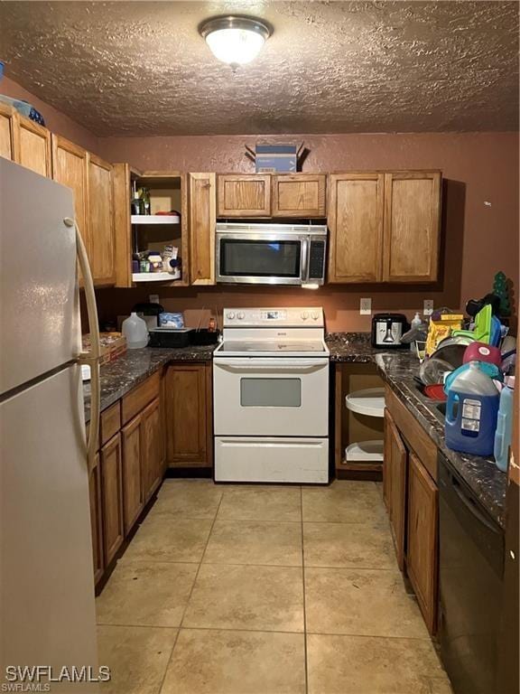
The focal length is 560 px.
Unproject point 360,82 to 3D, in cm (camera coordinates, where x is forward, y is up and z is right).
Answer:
(286, 135, 51)

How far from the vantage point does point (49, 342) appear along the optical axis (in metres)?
1.33

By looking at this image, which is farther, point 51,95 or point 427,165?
point 427,165

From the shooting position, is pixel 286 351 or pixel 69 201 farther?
pixel 286 351

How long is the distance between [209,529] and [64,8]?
2.47 meters

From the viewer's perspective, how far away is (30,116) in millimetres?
2406

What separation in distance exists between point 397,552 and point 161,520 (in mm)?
1324

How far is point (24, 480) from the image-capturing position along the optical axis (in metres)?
1.21

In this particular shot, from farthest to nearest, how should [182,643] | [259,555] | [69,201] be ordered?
1. [259,555]
2. [182,643]
3. [69,201]

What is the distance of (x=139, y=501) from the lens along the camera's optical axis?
3.01 m

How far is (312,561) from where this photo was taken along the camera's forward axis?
271 cm

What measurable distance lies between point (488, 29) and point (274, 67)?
0.94 m

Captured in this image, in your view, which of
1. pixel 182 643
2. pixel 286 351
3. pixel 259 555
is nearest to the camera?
pixel 182 643

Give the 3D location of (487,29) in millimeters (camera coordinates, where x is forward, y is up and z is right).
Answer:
(2215, 1255, 901)

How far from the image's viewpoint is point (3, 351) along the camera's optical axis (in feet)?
3.62

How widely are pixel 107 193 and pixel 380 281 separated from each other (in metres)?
1.86

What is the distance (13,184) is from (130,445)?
1.88 metres

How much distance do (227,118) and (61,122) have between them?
102cm

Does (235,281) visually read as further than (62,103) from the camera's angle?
Yes

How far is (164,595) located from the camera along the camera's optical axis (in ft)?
7.96

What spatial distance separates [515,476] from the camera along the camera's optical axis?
1.12m

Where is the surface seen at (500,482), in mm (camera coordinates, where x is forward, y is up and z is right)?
(1411, -340, 606)

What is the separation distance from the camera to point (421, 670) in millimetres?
1964
